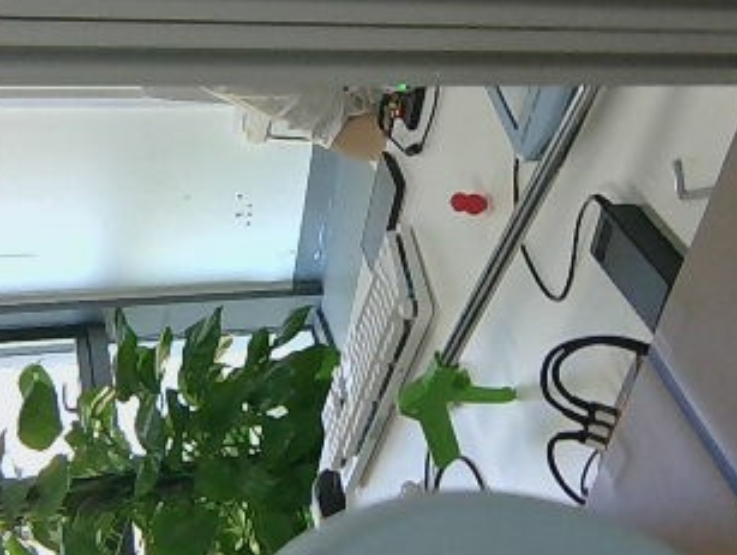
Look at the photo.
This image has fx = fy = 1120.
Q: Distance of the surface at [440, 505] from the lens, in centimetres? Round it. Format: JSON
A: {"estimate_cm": 14}
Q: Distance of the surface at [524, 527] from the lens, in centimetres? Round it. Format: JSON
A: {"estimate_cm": 13}
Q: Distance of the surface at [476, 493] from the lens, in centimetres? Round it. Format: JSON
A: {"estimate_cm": 14}
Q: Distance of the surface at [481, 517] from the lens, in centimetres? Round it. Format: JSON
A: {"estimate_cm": 13}
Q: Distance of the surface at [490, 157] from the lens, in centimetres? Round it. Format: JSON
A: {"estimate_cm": 109}
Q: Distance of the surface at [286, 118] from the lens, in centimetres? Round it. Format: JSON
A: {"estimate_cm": 173}
